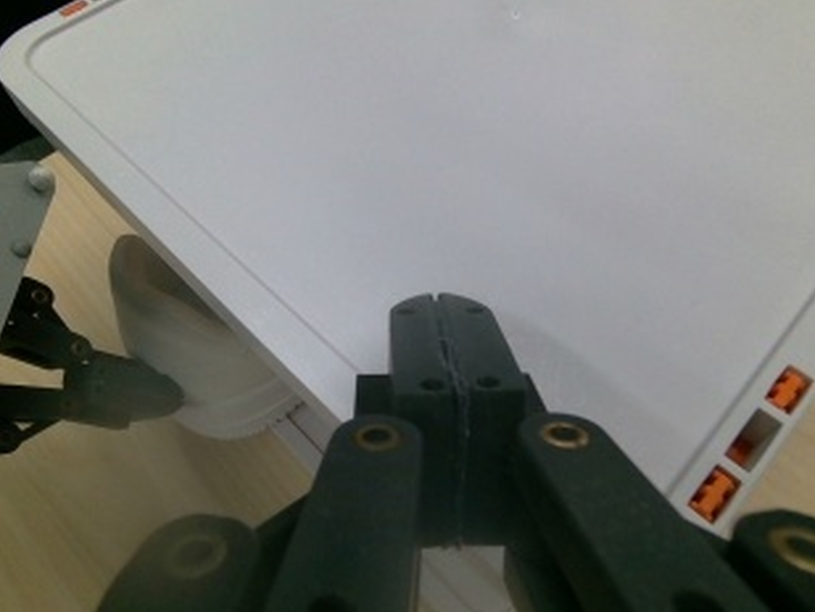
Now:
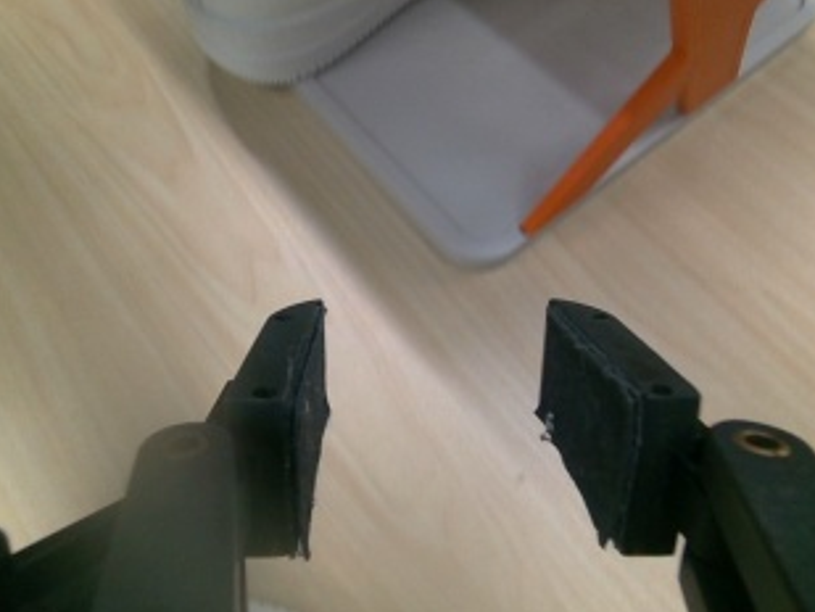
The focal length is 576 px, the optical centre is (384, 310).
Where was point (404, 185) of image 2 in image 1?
hidden
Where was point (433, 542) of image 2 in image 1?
out of view
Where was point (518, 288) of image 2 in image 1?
out of view
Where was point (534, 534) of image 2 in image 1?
out of view
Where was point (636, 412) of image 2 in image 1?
on the gripper
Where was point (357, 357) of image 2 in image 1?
out of view
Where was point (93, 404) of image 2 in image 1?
out of view
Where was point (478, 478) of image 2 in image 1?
out of view
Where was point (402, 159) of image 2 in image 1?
hidden
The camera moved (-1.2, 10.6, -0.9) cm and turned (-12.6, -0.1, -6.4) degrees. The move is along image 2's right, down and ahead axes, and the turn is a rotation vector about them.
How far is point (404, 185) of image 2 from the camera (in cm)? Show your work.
In image 1: hidden, so can't triangulate
Depth by eye: about 27.9 cm
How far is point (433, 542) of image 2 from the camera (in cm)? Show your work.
In image 1: out of view, so can't triangulate
Depth by eye: about 22.9 cm
